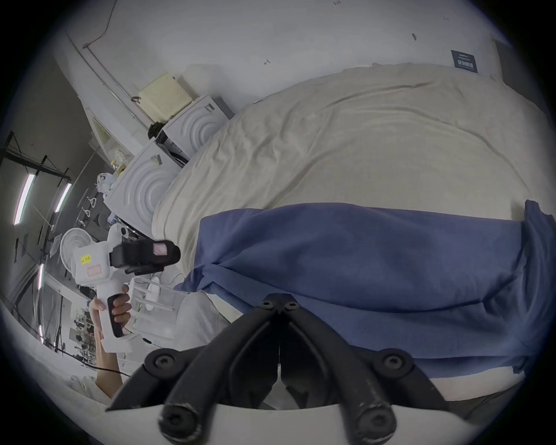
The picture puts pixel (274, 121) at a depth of 0.467 m.
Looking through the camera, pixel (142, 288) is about 1.286 m away.
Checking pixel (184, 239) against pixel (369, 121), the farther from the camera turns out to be pixel (184, 239).
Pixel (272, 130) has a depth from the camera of 0.427 m.
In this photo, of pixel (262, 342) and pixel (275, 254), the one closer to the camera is pixel (262, 342).
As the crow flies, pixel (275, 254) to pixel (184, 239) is 0.303 m.
